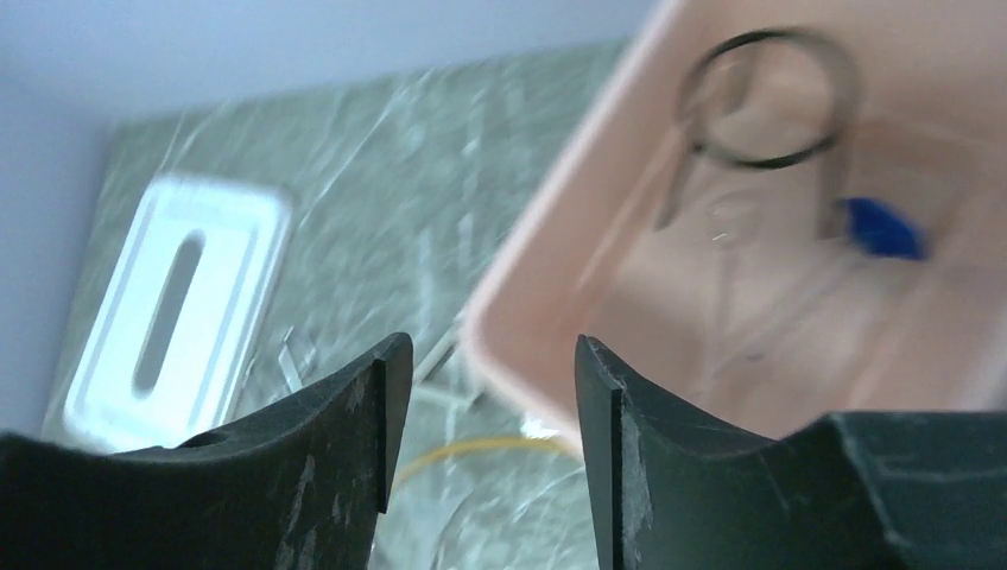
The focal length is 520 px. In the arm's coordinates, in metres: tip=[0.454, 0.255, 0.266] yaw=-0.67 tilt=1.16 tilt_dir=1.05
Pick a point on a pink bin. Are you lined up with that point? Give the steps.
Pink bin: at (848, 331)
Where the gripper would land if lowered straight down: (616, 393)
Offset right in the picture ~ 0.155 m
Offset up in the picture ~ 0.036 m
Picture right, in the arm's axes = (cos(yaw), sin(yaw)) = (cos(-0.67), sin(-0.67)) = (0.784, -0.621)
Picture up, in the arm's axes = (-sin(yaw), cos(yaw)) = (0.621, 0.784)
Move = offset right * picture right + offset up * picture up = 0.155 * (0.784, -0.621) + 0.036 * (0.621, 0.784) = (0.144, -0.068) m
Goal = tip + move = (0.454, 0.255) + (0.144, -0.068) = (0.598, 0.187) m
Length of the move = sqrt(0.144**2 + (-0.068)**2) = 0.159 m
Lined up (within 0.02 m)? 0.159 >= 0.02, so no
